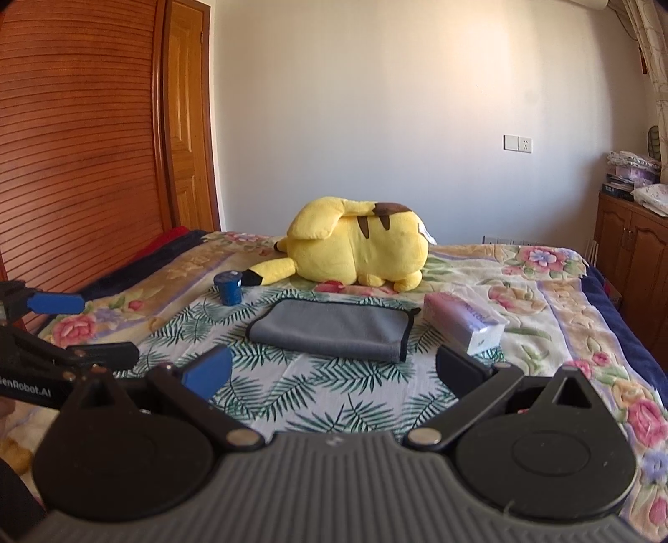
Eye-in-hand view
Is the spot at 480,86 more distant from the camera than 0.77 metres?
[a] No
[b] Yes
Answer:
b
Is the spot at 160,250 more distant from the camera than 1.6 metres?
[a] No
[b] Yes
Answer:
a
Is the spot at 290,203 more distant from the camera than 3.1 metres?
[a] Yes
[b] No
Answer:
b
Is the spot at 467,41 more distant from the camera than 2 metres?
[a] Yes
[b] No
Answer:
b
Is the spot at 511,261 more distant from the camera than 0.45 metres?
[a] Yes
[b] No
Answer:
a
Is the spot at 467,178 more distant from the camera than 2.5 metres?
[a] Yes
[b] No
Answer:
b
